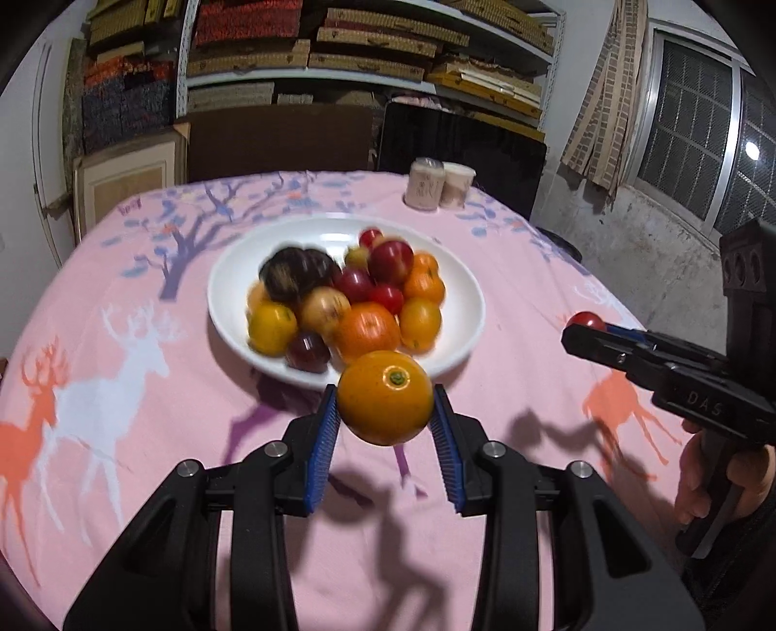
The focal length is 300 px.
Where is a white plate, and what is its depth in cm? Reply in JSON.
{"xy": [233, 274], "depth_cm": 26.0}
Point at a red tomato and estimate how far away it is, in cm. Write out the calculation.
Position in the image: (383, 294)
Edges: (374, 288), (402, 305)
Span in pixels = √((402 - 374)² + (305 - 288)²) = 33 px
True span ≈ 2.7 cm
Depth = focal length × true span / span in pixels = 300 × 2.7 / 33 = 24.5 cm
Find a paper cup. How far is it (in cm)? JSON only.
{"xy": [459, 176], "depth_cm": 50.1}
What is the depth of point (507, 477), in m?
0.065
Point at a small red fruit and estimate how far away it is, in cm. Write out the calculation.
Position in the image: (392, 259)
Edges: (369, 258), (412, 265)
Span in pixels = √((412 - 369)² + (265 - 258)²) = 44 px
True span ≈ 3.8 cm
Depth = focal length × true span / span in pixels = 300 × 3.8 / 44 = 25.9 cm
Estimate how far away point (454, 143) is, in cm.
122.4
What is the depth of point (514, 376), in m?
0.251
